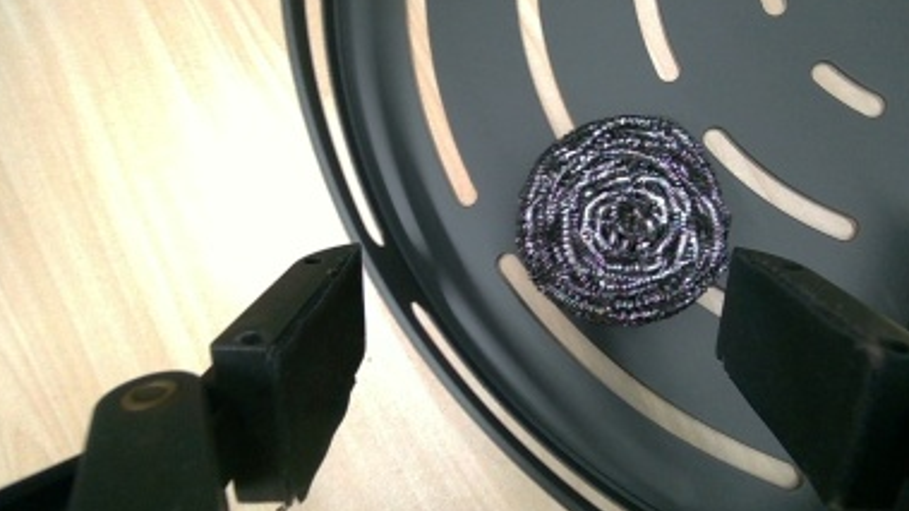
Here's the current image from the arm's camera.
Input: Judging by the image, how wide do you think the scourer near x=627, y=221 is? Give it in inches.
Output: 2.2
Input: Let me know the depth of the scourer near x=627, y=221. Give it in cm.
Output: 13.6
